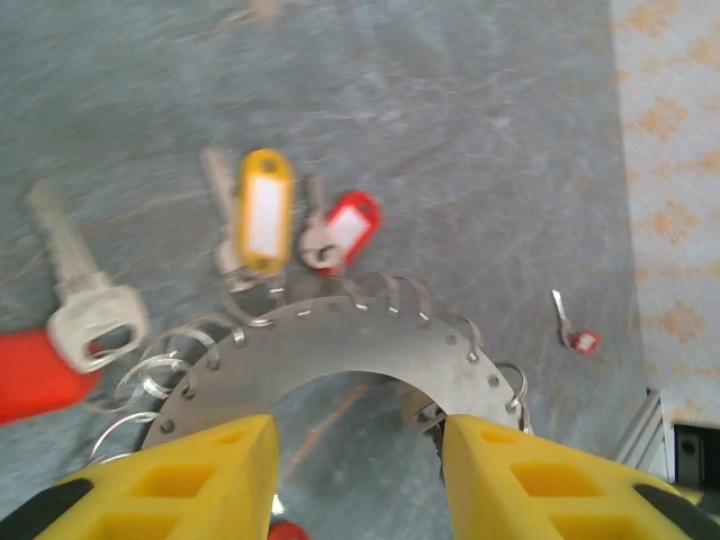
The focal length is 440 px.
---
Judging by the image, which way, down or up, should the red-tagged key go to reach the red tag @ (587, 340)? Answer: down
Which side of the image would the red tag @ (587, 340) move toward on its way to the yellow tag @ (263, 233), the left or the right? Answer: left
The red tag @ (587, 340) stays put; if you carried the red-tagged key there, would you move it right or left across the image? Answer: right
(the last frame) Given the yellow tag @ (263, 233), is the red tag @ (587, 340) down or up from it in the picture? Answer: down
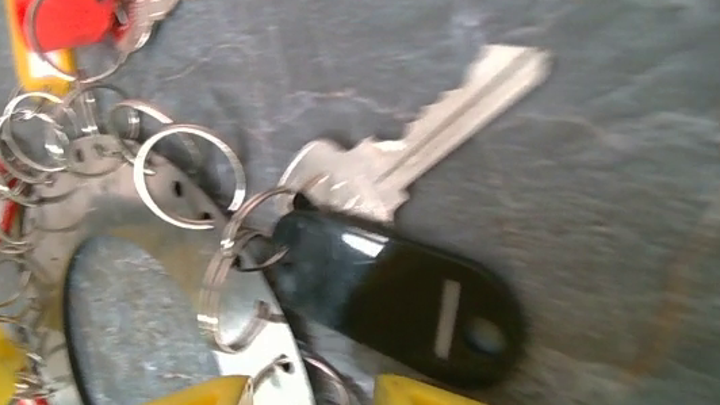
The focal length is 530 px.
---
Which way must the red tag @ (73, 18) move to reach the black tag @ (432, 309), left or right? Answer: right
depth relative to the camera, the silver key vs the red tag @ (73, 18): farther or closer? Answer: closer
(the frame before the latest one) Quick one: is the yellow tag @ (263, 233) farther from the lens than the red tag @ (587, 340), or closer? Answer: closer
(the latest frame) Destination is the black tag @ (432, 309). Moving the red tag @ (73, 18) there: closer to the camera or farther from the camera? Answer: closer
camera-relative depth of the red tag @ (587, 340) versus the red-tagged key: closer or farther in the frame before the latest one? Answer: farther
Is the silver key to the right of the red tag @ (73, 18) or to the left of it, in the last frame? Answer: right
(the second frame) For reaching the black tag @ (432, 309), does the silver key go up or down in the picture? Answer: down
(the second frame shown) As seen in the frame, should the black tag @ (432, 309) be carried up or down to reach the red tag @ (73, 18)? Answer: up
